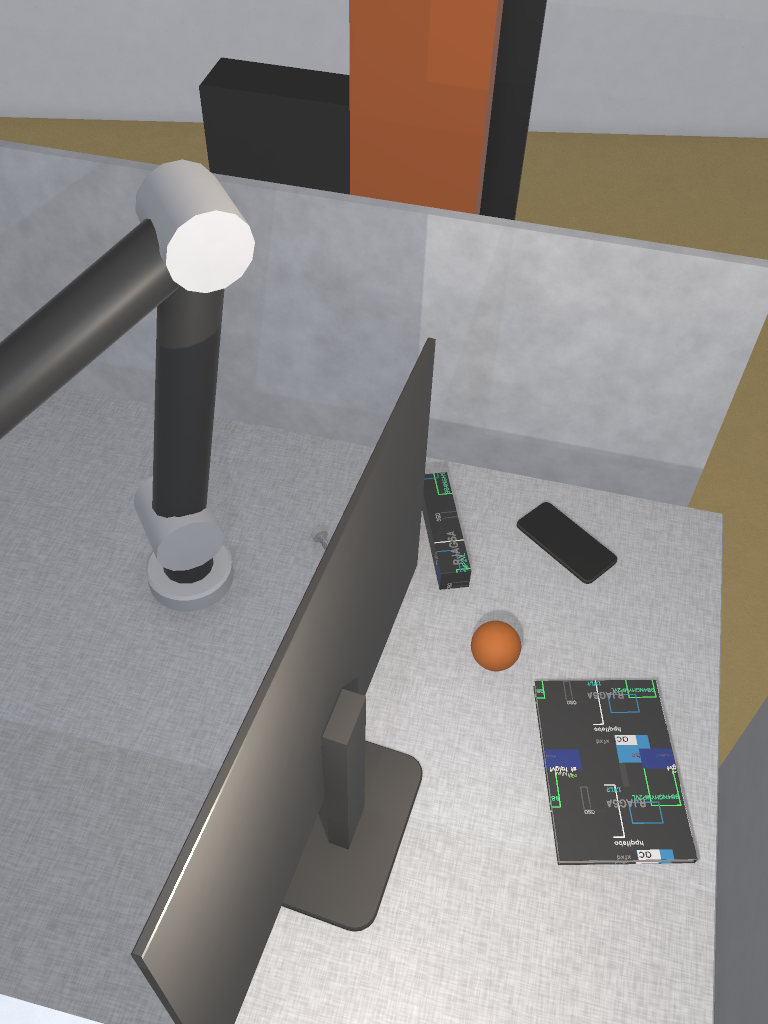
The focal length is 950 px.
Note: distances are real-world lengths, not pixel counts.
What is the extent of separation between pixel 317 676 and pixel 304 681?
0.143 feet

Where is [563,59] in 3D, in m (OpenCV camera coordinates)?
(0.669, -1.686, 3.559)

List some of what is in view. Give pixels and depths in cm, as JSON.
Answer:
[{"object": "monitor", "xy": [304, 756], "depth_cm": 86.3}, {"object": "book", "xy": [611, 774], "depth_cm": 117.6}]

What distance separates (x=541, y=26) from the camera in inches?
85.72

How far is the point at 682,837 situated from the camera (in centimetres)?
112.7

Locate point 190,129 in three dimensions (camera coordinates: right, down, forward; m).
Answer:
(-0.756, -1.495, 3.731)

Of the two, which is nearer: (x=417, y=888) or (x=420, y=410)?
(x=420, y=410)

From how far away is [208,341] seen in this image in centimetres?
103.3

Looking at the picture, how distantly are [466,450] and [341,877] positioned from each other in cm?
97.7

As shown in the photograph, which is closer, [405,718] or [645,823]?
[645,823]

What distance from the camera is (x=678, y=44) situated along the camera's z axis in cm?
351.1

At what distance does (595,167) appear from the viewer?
361.8cm

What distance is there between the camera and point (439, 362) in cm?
172.5

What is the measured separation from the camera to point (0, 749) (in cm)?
119.4

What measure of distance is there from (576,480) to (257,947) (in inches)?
46.97

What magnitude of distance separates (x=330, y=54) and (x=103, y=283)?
3015 millimetres

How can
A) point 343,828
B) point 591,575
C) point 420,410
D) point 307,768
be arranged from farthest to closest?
point 591,575 > point 343,828 > point 420,410 > point 307,768

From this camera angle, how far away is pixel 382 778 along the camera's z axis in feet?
3.839
